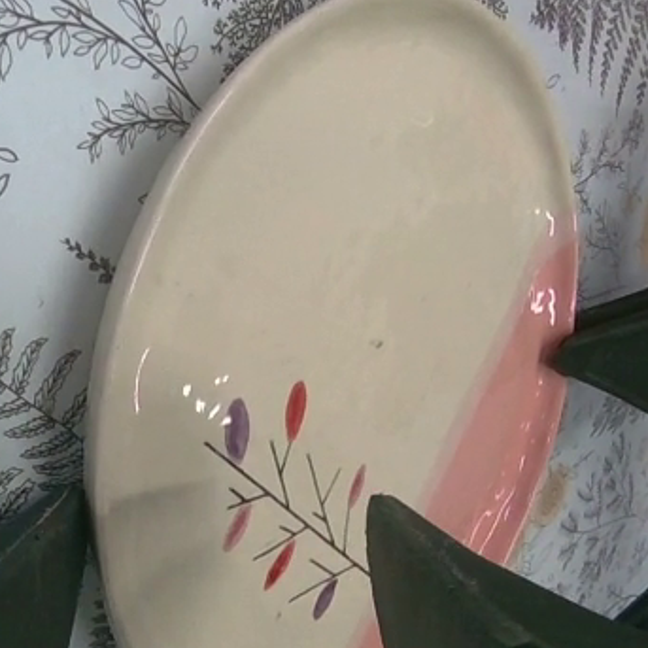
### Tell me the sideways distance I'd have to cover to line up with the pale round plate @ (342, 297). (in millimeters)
Right 30 millimeters.

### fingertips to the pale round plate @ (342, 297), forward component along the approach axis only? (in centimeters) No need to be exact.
Around 6 centimeters.

